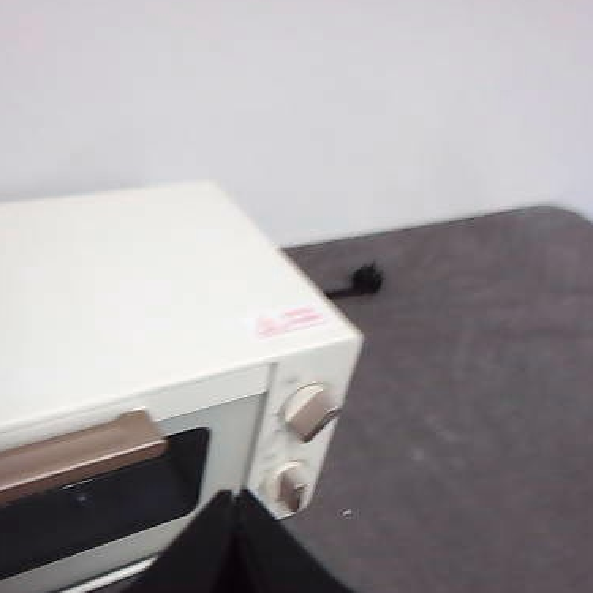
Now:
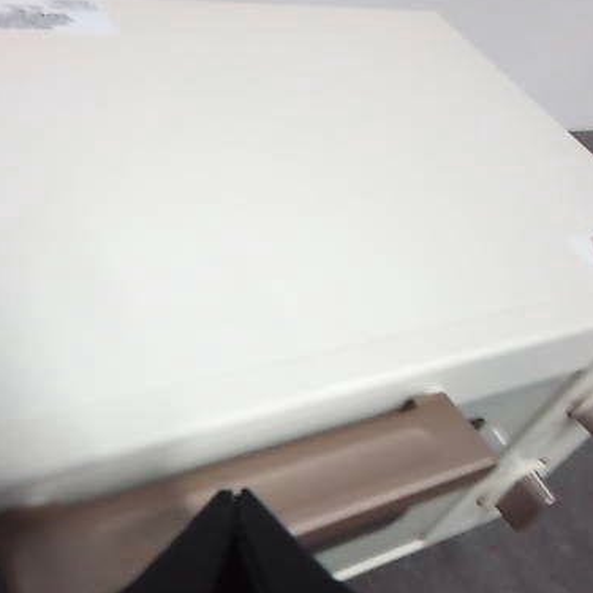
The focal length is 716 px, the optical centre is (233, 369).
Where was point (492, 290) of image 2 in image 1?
[178, 351]
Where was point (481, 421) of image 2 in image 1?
[204, 429]
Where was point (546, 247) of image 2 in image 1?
[225, 323]
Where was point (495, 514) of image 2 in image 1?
[287, 508]
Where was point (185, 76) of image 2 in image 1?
[18, 249]
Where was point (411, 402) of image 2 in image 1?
[122, 415]
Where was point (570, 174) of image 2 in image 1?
[263, 277]
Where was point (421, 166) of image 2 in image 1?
[159, 285]
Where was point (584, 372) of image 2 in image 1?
[267, 395]
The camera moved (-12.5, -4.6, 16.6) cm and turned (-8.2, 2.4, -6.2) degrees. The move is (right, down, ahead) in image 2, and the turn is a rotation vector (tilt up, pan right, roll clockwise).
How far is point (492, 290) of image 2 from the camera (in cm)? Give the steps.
Same point in image 1: (178, 351)
Lens distortion: small
Without the rotation = (178, 351) rotated by (8.2, -2.4, 6.2) degrees = (155, 240)
Parallax in x = 155 − 492 = -337 px
Pixels from centre = 155 − 233 = -78 px
Depth = (focal length × move right − pixels from centre × move ahead) / parallax = (716 × (-12.5) − (-78) × 16.6) / (-337) = (-8950 − (-1294.8)) / (-337) = -7655.2 / (-337) = 22.7 cm
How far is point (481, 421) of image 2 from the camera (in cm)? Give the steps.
Same point in image 1: (204, 429)
Lens distortion: small
Without the rotation = (204, 429) rotated by (8.2, -2.4, 6.2) degrees = (173, 321)
Parallax in x = 173 − 481 = -308 px
Pixels from centre = 173 − 233 = -60 px
Depth = (focal length × move right − pixels from centre × move ahead) / parallax = (716 × (-12.5) − (-60) × 16.6) / (-308) = (-8950 − (-996)) / (-308) = -7954 / (-308) = 25.8 cm
